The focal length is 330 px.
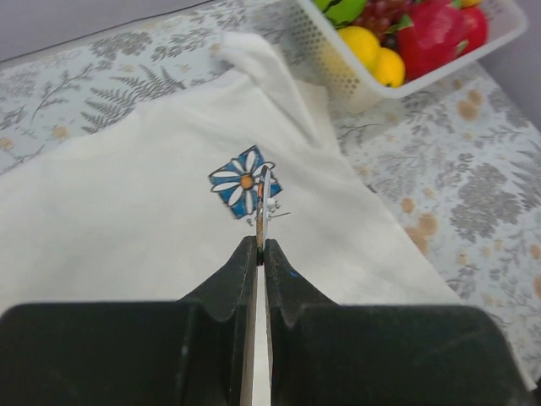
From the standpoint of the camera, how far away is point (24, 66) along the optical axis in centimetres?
41.0

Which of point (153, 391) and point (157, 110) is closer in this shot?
point (153, 391)

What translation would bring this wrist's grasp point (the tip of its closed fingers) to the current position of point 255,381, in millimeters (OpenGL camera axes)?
(-7, -168, -202)

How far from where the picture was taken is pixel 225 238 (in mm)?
395

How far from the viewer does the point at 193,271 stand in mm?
374

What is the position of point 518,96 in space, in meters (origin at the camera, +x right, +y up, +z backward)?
(0.485, 0.208, -0.623)

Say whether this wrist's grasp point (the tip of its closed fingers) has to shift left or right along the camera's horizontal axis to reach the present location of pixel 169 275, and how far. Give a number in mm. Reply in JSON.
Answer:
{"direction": "left", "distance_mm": 103}

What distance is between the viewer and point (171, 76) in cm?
45.2

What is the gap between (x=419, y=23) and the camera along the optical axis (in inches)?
18.23

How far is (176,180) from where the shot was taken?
1.323ft

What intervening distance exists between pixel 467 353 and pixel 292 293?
56 mm

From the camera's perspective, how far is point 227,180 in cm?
41.8

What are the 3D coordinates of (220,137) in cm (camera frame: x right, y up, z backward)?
(-5.7, 8.9, -43.1)

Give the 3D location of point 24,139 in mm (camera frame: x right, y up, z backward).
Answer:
(-277, 77, -380)

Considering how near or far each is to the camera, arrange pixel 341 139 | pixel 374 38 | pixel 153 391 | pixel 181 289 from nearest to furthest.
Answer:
pixel 153 391 → pixel 181 289 → pixel 374 38 → pixel 341 139

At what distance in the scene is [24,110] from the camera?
0.39m

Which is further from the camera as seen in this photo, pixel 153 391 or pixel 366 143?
pixel 366 143

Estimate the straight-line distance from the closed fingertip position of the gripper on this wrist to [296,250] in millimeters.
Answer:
266

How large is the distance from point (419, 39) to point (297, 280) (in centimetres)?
49.8

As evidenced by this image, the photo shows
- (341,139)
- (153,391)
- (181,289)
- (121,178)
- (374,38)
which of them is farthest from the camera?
(341,139)

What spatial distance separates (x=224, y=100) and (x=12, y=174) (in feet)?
0.86

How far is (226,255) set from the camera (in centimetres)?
38.9

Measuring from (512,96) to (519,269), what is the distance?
35.3 cm

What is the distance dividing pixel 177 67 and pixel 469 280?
503 mm

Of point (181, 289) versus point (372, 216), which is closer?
point (181, 289)

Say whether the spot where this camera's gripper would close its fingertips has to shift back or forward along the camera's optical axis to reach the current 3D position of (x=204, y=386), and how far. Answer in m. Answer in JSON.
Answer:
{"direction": "back", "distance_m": 0.112}

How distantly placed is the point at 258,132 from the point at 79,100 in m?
0.23
